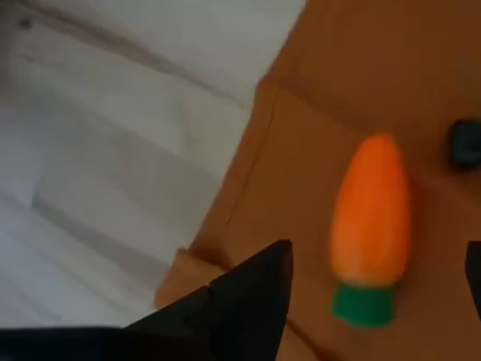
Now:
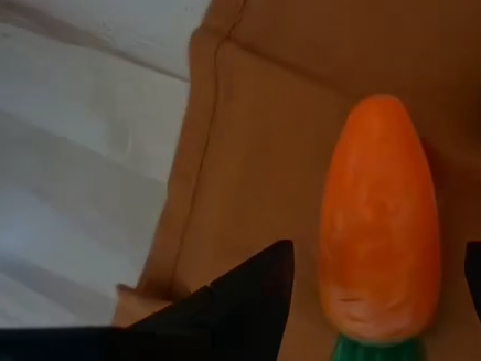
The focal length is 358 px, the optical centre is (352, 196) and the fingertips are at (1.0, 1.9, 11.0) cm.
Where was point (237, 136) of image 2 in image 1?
[281, 153]
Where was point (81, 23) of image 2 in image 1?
[174, 59]
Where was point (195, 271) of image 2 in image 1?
[235, 243]
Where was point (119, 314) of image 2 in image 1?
[172, 272]
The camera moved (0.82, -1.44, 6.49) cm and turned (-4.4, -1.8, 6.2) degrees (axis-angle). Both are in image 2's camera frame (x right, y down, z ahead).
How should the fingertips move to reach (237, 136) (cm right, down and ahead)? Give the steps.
Same point in image 1: (281, 153)
Lens distortion: small
Corrected for the turn = (281, 153) rotated by (4.4, 1.8, -6.2) degrees = (286, 133)
Disparity in x = 286 - 237 = 49 px
Pixels from centre = 286 - 352 = -66 px
Depth = (focal length · move right - pixels from centre · move ahead) / disparity = (358 · 0.82 - (-66) · 6.49) / 49 = (293.56 - (-428.34)) / 49 = 721.9 / 49 = 14.7 cm
Right of the camera = (x - centre x) · depth / focal length = (237 - 352) · 14.7 / 358 = -4.7 cm
Down from the camera = (y - centre y) · depth / focal length = (136 - 196) · 14.7 / 358 = -2.5 cm
From the fingertips = (right, down, depth) - fingertips = (-4.7, -2.5, 14.7) - (1.0, 1.9, 11.0) = (-5.7, -4.4, 3.7) cm
Between the fingers? no
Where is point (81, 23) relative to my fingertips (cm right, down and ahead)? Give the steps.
Same point in image 1: (174, 59)
Lens distortion: small
Corrected for the turn = (174, 59) rotated by (4.4, 1.8, -6.2) degrees = (167, 49)
Disparity in x = 167 - 81 = 86 px
Pixels from centre = 167 - 352 = -185 px
Depth = (focal length · move right - pixels from centre · move ahead) / disparity = (358 · 0.82 - (-185) · 6.49) / 86 = (293.56 - (-1200.65)) / 86 = 1494.21 / 86 = 17.4 cm
Right of the camera ≈ -13.4 cm
Down from the camera ≈ -8.5 cm
From the fingertips = (right, down, depth) - fingertips = (-13.4, -8.5, 17.4) - (1.0, 1.9, 11.0) = (-14.4, -10.4, 6.4) cm
Between the fingers? no
